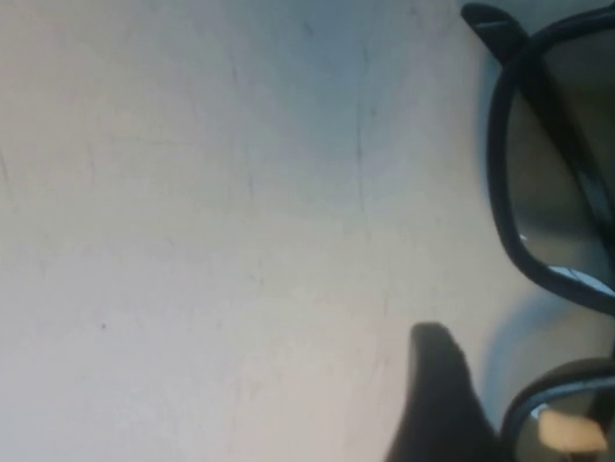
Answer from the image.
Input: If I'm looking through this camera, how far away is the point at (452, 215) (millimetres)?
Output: 170 millimetres
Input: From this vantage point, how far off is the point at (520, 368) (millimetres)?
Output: 182 millimetres
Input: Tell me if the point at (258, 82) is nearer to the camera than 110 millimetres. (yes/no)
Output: No
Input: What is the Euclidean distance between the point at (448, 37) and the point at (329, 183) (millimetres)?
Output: 42 millimetres
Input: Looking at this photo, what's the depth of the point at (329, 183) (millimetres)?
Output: 165 millimetres
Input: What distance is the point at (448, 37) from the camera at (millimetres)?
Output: 159 millimetres
